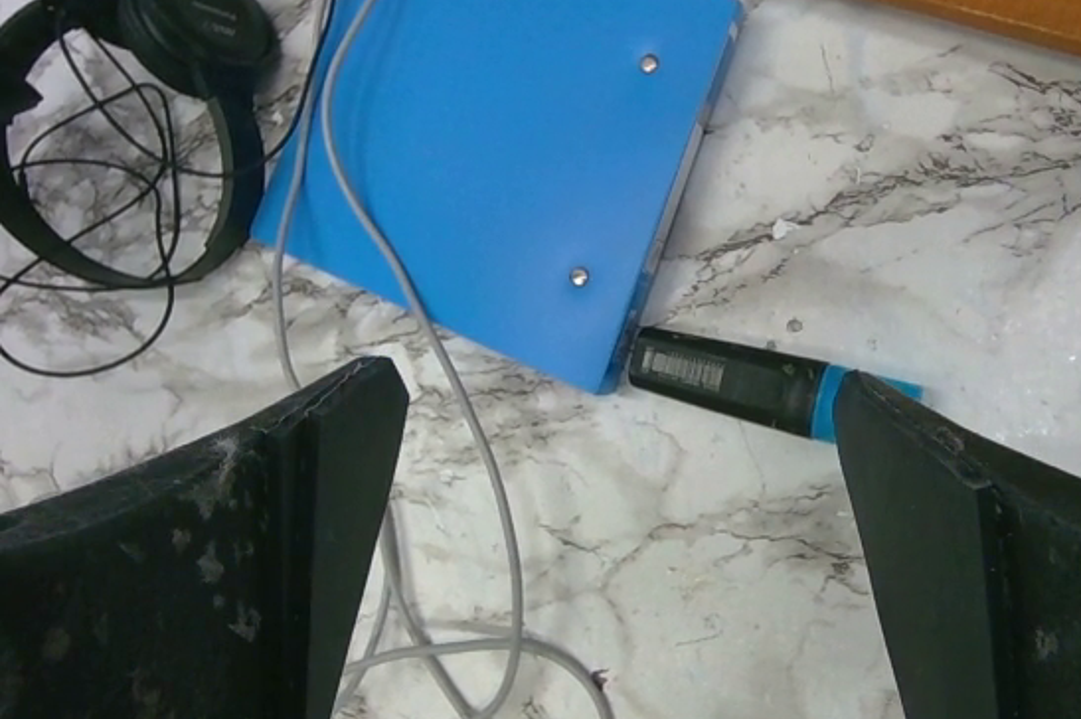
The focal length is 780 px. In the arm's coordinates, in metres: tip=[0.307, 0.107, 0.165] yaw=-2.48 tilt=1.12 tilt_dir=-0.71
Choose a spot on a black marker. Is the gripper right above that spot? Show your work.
Black marker: at (738, 374)
Going straight down, the gripper lands at: (776, 419)
Error right in the image ≈ -0.013 m
Error up in the image ≈ 0.016 m
Image right, in the arm's axes = (cos(yaw), sin(yaw)) = (cos(-2.48), sin(-2.48)) = (-0.789, -0.614)
Image up, in the arm's axes = (-sin(yaw), cos(yaw)) = (0.614, -0.789)
Move = error right * image right + error up * image up = -0.013 * (-0.789, -0.614) + 0.016 * (0.614, -0.789) = (0.020, -0.005) m
New position = tip + move = (0.307, 0.107) + (0.020, -0.005) = (0.327, 0.102) m
Distance to move = sqrt(0.020^2 + (-0.005)^2) = 0.021 m
Lined up (within 0.02 m)? 0.021 >= 0.02, so no
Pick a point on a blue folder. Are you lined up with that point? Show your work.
Blue folder: at (514, 149)
Going straight down, the gripper lands at: (776, 419)
Error right in the image ≈ -0.103 m
Error up in the image ≈ 0.115 m
Image right, in the arm's axes = (cos(yaw), sin(yaw)) = (cos(-2.48), sin(-2.48)) = (-0.789, -0.614)
Image up, in the arm's axes = (-sin(yaw), cos(yaw)) = (0.614, -0.789)
Move = error right * image right + error up * image up = -0.103 * (-0.789, -0.614) + 0.115 * (0.614, -0.789) = (0.152, -0.027) m
New position = tip + move = (0.307, 0.107) + (0.152, -0.027) = (0.459, 0.080) m
Distance to move = sqrt(0.152^2 + (-0.027)^2) = 0.154 m
Lined up (within 0.02 m)? 0.154 >= 0.02, so no
